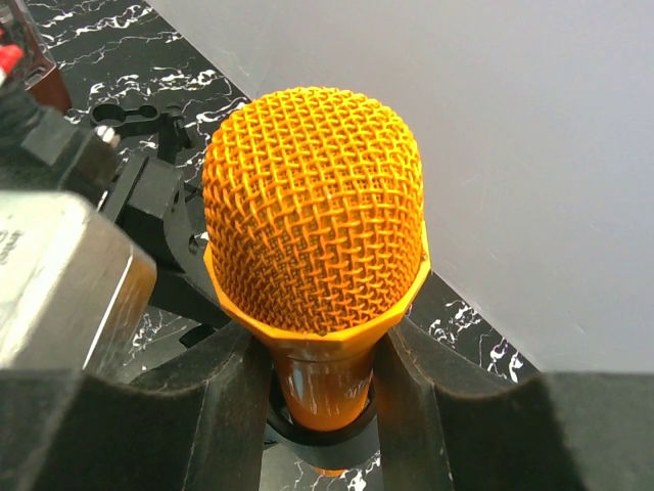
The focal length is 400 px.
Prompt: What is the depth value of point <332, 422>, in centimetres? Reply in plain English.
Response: Measured from the camera, point <332, 422> is 13.1 cm away.

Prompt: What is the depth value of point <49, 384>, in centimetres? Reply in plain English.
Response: Measured from the camera, point <49, 384> is 3.4 cm away.

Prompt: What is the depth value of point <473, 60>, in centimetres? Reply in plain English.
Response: Measured from the camera, point <473, 60> is 46.9 cm away.

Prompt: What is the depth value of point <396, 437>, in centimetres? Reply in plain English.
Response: Measured from the camera, point <396, 437> is 9.1 cm away.

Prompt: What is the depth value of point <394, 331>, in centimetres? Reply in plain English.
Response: Measured from the camera, point <394, 331> is 10.4 cm away.

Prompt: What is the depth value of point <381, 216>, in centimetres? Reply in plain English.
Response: Measured from the camera, point <381, 216> is 7.5 cm away.

